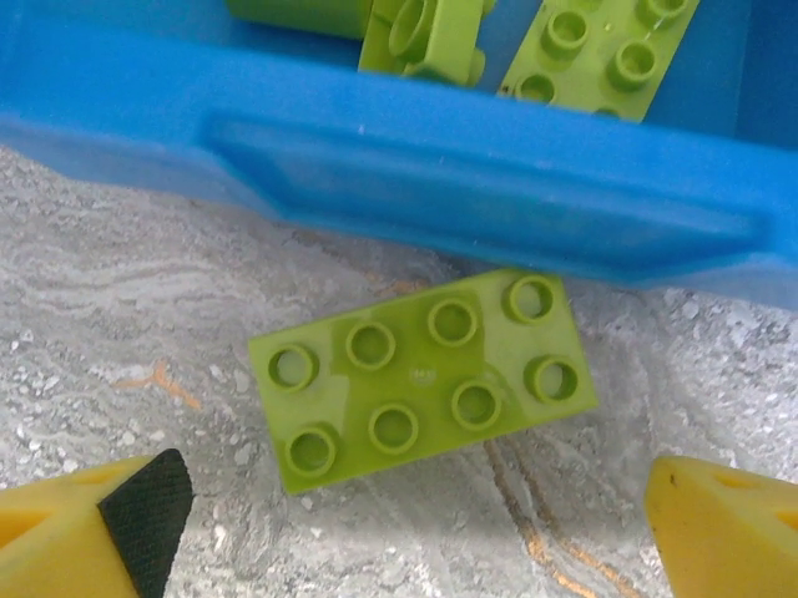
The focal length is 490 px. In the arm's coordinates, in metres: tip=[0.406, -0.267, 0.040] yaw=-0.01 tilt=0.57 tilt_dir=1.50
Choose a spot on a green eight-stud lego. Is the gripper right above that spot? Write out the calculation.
Green eight-stud lego: at (418, 375)
Spot straight below the gripper: (408, 462)
Error right in the image ≈ 0.002 m
Error up in the image ≈ 0.021 m
Image right, in the arm's axes = (cos(yaw), sin(yaw)) = (cos(-0.01), sin(-0.01)) = (1.000, -0.010)
Image up, in the arm's axes = (-sin(yaw), cos(yaw)) = (0.010, 1.000)
Move = error right * image right + error up * image up = 0.002 * (1.000, -0.010) + 0.021 * (0.010, 1.000) = (0.002, 0.021) m
New position = tip + move = (0.406, -0.267) + (0.002, 0.021) = (0.408, -0.246) m
Length of the move = sqrt(0.002^2 + 0.021^2) = 0.021 m
Lined up (within 0.02 m)? 0.021 >= 0.02, so no
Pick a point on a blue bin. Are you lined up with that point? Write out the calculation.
Blue bin: at (474, 201)
Spot straight below the gripper: (408, 462)
Error right in the image ≈ 0.008 m
Error up in the image ≈ 0.046 m
Image right, in the arm's axes = (cos(yaw), sin(yaw)) = (cos(-0.01), sin(-0.01)) = (1.000, -0.010)
Image up, in the arm's axes = (-sin(yaw), cos(yaw)) = (0.010, 1.000)
Move = error right * image right + error up * image up = 0.008 * (1.000, -0.010) + 0.046 * (0.010, 1.000) = (0.008, 0.046) m
New position = tip + move = (0.406, -0.267) + (0.008, 0.046) = (0.414, -0.221) m
Length of the move = sqrt(0.008^2 + 0.046^2) = 0.047 m
Lined up (within 0.02 m)? 0.047 >= 0.02, so no
